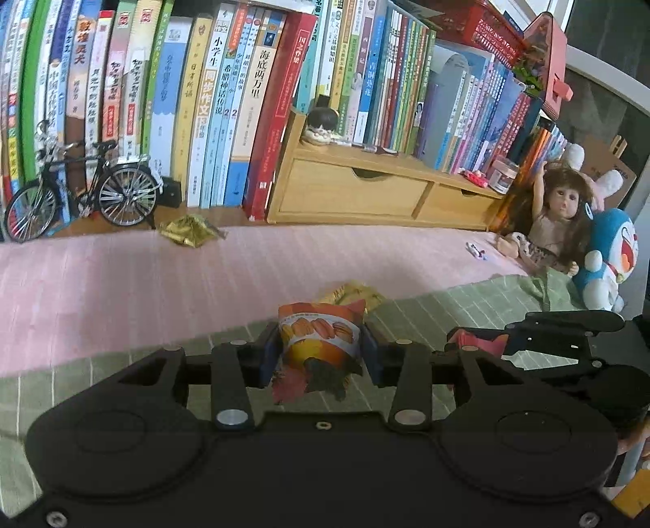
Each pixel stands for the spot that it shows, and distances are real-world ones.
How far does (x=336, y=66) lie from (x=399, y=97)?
11.7cm

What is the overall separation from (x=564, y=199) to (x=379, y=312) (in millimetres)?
471

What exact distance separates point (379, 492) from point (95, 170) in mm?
318

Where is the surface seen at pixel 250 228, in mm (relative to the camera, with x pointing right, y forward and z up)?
(-77, 323, 31)

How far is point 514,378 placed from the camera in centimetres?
6.9

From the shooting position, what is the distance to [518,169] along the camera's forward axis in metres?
0.518

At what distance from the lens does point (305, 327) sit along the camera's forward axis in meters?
0.137

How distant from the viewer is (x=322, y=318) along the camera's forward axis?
14.2 cm

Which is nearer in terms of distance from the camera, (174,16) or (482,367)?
(482,367)

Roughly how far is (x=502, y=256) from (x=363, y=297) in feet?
1.193

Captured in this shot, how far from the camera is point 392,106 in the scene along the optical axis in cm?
39.8

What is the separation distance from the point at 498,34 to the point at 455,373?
1.884 feet

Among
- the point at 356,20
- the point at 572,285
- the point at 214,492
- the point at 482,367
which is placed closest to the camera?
the point at 214,492

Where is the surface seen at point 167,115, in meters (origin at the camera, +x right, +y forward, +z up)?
(-0.158, 0.262, 0.145)

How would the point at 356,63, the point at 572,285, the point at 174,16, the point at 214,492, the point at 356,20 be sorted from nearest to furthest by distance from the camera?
1. the point at 214,492
2. the point at 174,16
3. the point at 356,20
4. the point at 356,63
5. the point at 572,285

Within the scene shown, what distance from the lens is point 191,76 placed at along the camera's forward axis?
243 millimetres

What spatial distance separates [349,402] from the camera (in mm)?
195

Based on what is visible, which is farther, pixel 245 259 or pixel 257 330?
pixel 245 259

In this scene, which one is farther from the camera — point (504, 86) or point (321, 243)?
point (504, 86)

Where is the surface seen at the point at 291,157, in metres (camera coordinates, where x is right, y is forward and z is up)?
(-0.033, 0.314, 0.106)

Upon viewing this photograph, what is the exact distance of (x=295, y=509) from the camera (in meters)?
0.036

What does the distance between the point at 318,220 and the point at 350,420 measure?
0.332 metres

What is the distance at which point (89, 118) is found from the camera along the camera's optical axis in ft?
0.653
